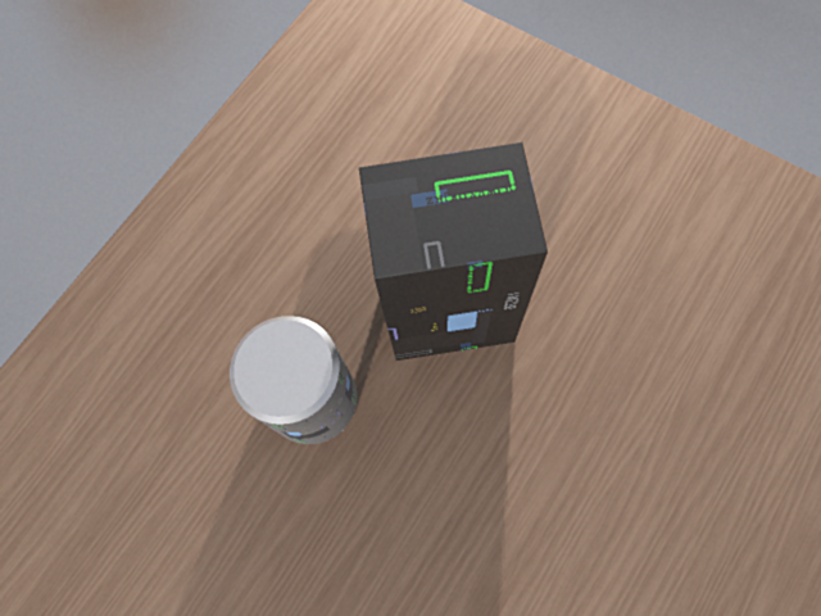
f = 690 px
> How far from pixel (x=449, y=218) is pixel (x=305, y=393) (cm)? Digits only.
15
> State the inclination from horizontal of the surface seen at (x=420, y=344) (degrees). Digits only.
90
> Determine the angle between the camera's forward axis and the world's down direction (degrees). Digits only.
19
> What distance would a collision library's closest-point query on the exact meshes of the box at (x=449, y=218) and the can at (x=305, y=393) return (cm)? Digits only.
4
